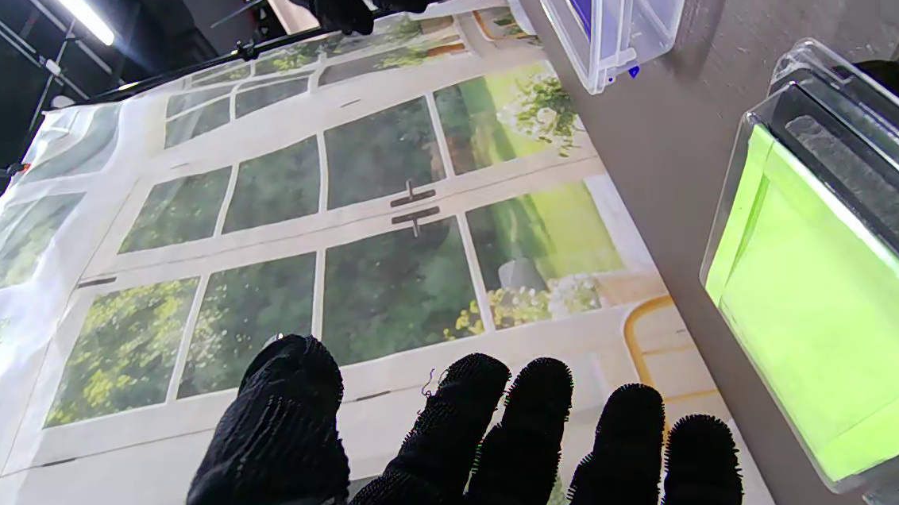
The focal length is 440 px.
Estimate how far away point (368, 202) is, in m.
0.651
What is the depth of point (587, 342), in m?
0.470
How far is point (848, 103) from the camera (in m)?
0.148
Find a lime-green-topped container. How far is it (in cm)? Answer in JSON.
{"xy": [840, 264], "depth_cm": 15.3}
